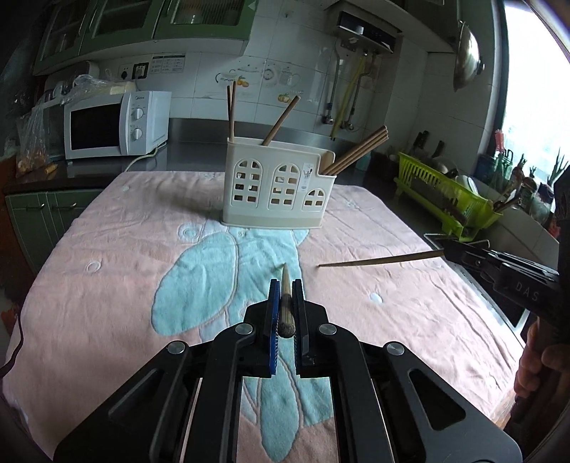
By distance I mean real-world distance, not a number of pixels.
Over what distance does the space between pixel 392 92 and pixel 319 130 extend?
489 mm

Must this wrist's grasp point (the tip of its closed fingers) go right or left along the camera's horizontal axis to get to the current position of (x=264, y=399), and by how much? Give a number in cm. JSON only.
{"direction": "left", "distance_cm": 2.0}

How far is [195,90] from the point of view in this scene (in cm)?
84.9

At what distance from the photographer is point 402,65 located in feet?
2.754

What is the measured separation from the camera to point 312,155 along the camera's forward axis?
1.107 ft

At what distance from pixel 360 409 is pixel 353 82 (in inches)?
50.79

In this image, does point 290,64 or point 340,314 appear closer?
point 340,314

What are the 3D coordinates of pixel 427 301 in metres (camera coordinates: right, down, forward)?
(0.234, 0.120, 0.299)

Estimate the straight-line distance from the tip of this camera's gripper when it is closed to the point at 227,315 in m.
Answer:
0.131

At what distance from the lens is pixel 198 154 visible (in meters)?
0.771

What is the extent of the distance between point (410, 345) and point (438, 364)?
0.176 feet

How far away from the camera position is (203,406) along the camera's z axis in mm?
38

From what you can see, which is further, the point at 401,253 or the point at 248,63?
the point at 248,63

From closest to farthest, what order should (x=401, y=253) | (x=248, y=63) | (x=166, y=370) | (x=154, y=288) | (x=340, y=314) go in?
1. (x=166, y=370)
2. (x=154, y=288)
3. (x=340, y=314)
4. (x=401, y=253)
5. (x=248, y=63)

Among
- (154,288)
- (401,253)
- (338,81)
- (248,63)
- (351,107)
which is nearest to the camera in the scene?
(154,288)

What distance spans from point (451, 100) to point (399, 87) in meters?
0.312

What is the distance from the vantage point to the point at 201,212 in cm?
39.2

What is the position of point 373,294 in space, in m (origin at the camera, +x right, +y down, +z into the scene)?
(0.128, 0.095, 0.299)

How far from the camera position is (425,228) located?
0.626 metres

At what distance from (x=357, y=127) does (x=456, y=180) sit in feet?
2.439

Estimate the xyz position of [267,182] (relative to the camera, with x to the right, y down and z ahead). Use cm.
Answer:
(-3.3, -7.6, 34.6)

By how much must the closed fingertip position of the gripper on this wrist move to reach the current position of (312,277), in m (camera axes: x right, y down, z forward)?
(0.036, 0.033, 0.175)

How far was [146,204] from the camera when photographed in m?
0.372

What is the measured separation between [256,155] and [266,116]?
86.0 cm

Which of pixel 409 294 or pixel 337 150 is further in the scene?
pixel 337 150

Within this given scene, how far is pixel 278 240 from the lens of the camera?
1.180 ft

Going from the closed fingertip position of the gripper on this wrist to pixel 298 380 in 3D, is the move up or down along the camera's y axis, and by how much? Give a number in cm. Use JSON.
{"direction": "down", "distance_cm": 10.9}
